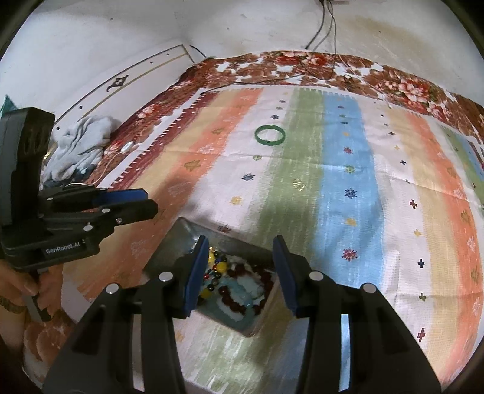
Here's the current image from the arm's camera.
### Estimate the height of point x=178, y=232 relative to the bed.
Roughly 0.054 meters

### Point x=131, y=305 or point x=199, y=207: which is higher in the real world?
Point x=131, y=305

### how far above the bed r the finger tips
Roughly 0.125 meters

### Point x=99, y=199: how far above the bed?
Roughly 0.161 meters

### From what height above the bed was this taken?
Roughly 0.247 meters

